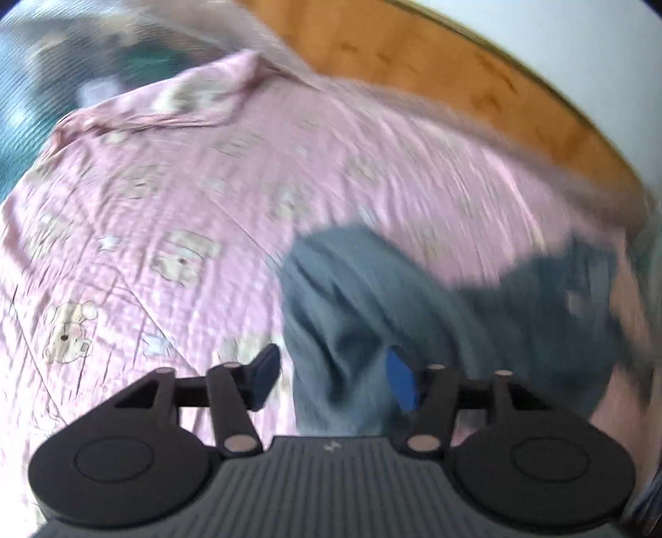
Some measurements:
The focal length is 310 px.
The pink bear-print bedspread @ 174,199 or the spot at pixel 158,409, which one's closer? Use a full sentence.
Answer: Between the pink bear-print bedspread @ 174,199 and the spot at pixel 158,409, the nearer to the camera turns out to be the spot at pixel 158,409.
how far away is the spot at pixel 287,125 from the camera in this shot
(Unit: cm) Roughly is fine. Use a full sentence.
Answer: The spot at pixel 287,125 has a depth from the camera of 42 cm.
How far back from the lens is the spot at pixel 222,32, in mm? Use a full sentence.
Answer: The spot at pixel 222,32 sits 360 mm from the camera.
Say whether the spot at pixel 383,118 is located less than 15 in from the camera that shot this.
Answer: Nope.
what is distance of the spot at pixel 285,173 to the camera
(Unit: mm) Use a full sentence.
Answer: The spot at pixel 285,173 appears at a camera distance of 366 mm.
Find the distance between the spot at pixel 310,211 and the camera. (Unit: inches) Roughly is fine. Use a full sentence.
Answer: Looking through the camera, the spot at pixel 310,211 is about 14 in away.
